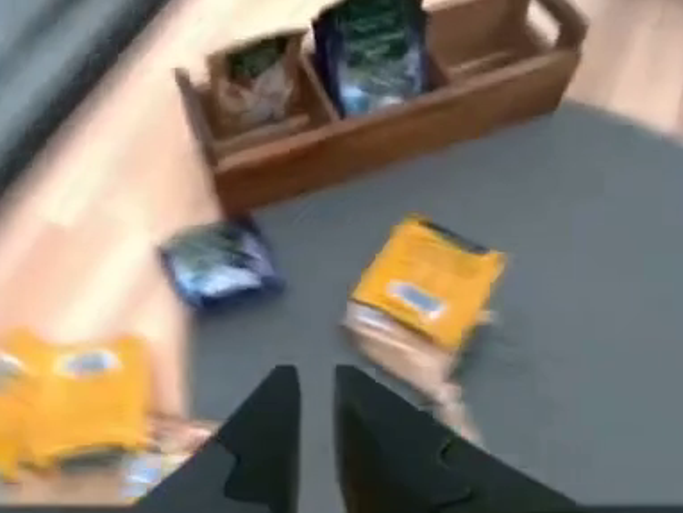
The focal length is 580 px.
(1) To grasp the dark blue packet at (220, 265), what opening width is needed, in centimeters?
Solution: 6.5cm
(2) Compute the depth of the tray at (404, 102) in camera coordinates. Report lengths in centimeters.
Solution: 34.8cm
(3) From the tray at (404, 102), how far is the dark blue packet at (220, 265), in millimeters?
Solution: 148mm
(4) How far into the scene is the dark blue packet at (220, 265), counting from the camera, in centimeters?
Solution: 34.5cm
